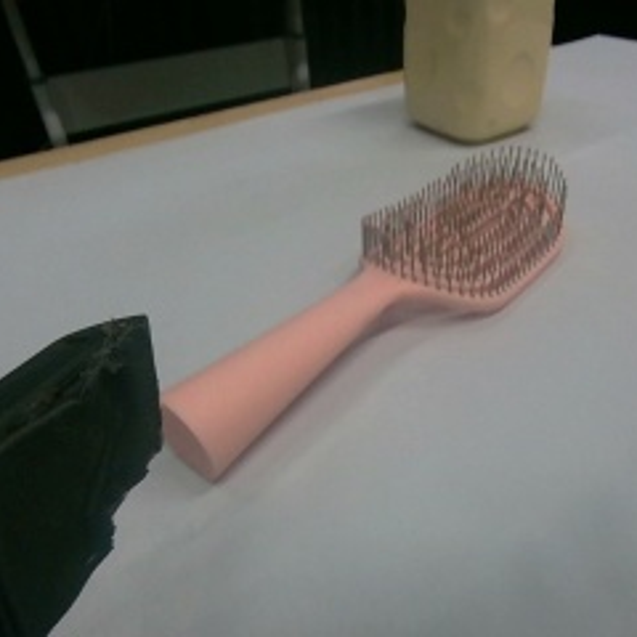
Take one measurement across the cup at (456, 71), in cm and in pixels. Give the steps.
Actual span ≈ 9.8 cm
Opposite edges: (404, 71), (545, 71)
Apparent span = 545 − 404 = 141 px
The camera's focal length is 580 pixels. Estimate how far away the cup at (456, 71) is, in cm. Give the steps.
Distance from the camera = focal length × actual span / apparent span = 580 × 9.8 / 141 = 40.3 cm
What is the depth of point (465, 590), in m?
0.15
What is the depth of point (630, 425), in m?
0.20
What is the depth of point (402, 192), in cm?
34.5
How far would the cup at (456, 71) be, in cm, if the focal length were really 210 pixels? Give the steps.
Distance from the camera = focal length × actual span / apparent span = 210 × 9.8 / 141 = 14.6 cm
